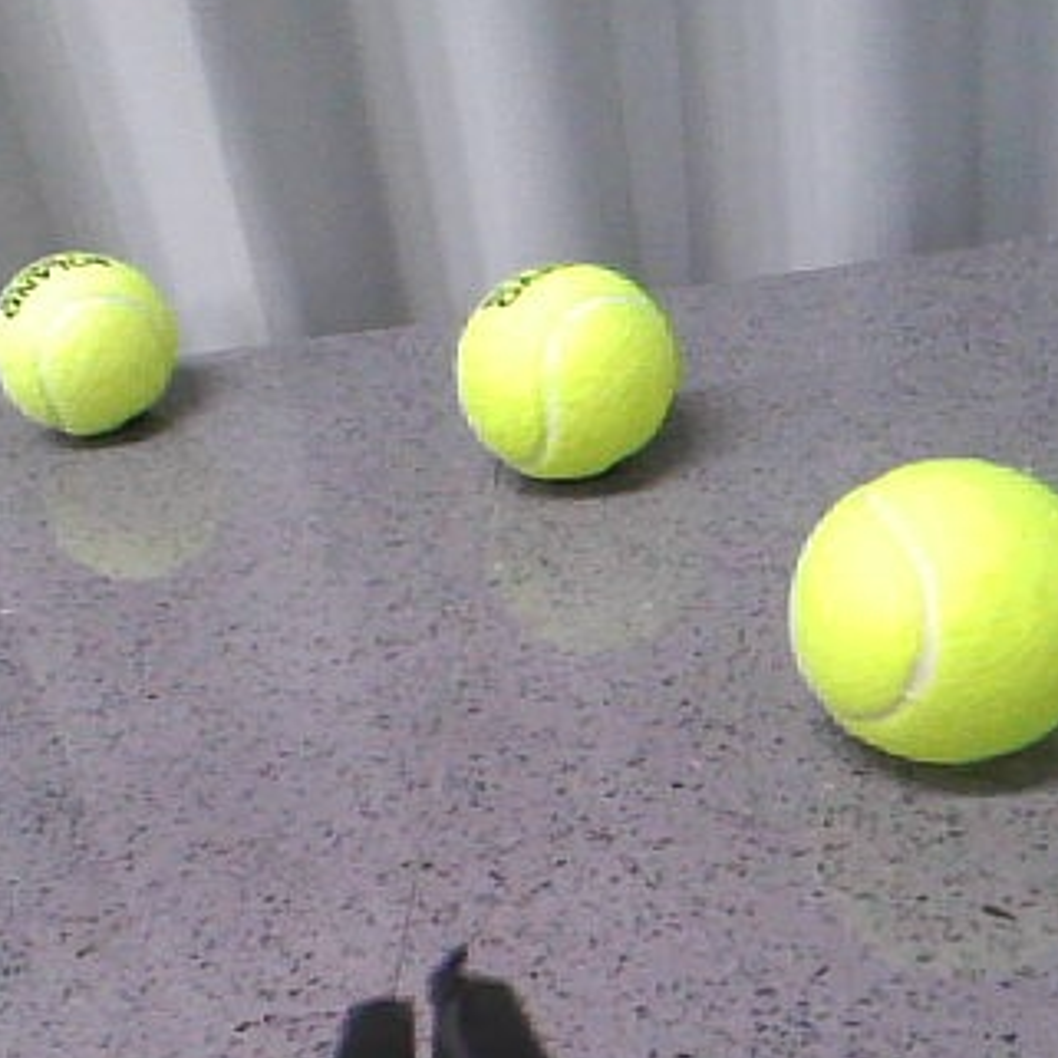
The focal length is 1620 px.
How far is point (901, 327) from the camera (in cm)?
56.5
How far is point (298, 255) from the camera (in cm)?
67.3
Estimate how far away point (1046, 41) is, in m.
0.601
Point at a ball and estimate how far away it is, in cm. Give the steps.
Position in the image: (954, 604)
Opposite edges: (952, 459), (952, 763)
Apparent size = 763 − 459 = 304 px
Actual size ≈ 6.5 cm
Depth = focal length × actual size ÷ apparent size = 1620 × 6.5 ÷ 304 = 34.6 cm
